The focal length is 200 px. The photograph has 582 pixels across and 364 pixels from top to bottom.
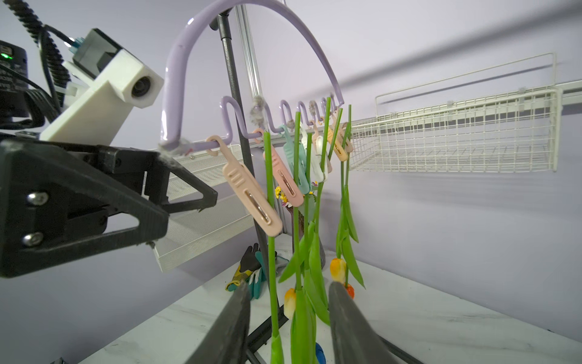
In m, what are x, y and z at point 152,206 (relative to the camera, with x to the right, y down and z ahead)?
(-0.081, 0.016, 0.122)

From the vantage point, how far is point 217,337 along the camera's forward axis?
0.06 m

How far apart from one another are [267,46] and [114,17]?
17.27 inches

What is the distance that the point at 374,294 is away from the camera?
1.675 ft

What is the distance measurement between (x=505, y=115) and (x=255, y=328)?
2.073 feet

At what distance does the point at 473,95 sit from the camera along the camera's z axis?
375 mm

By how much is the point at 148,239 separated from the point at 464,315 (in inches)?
23.00

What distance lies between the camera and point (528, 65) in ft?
1.05

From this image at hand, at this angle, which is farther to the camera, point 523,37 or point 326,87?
point 326,87

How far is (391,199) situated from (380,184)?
0.04 m

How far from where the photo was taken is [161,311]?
1.966ft

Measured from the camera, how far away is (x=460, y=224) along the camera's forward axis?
1.462 feet

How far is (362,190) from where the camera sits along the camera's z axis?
60.5 centimetres

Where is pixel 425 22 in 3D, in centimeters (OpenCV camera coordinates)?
(27.0, -28.4, 39.9)

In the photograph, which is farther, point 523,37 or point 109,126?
point 523,37

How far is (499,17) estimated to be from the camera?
331mm

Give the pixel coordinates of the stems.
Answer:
(272, 261)

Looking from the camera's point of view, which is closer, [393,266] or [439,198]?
[439,198]
